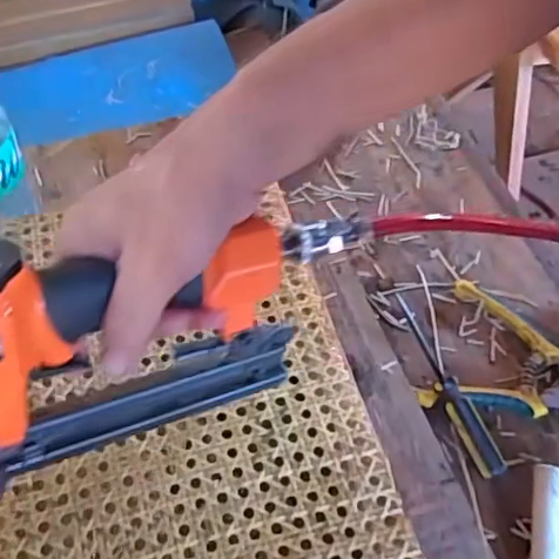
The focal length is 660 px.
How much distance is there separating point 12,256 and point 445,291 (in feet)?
1.56

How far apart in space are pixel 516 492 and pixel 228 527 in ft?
0.88

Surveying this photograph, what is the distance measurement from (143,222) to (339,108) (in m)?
0.12

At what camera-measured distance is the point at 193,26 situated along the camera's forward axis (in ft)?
6.16

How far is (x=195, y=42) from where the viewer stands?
6.134 feet

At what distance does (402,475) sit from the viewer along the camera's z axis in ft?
1.60

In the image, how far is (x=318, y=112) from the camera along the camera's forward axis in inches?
13.01

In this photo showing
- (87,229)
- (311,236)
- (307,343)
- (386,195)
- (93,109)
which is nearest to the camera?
(87,229)

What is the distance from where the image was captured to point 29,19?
171.9 centimetres

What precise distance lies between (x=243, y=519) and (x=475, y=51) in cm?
31.0

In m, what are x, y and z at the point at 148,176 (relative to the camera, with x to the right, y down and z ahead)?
(-0.062, -0.049, 0.309)

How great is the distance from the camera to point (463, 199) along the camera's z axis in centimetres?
73.7

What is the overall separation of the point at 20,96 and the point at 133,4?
0.42 m

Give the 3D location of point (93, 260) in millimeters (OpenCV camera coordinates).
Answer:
(-93, -10, 325)

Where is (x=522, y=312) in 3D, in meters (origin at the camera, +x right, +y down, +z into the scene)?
(0.235, 0.032, 0.656)

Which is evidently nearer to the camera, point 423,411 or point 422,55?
point 422,55

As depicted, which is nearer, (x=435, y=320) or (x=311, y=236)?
(x=311, y=236)

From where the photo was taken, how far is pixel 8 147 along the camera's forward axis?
1.638 feet

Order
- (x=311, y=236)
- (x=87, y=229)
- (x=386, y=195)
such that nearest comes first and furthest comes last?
(x=87, y=229), (x=311, y=236), (x=386, y=195)

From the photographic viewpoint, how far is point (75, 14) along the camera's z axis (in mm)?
1772

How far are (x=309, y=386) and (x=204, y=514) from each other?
0.369 feet

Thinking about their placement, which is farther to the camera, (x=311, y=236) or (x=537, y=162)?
(x=537, y=162)

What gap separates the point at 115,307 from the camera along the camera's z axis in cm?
31.9
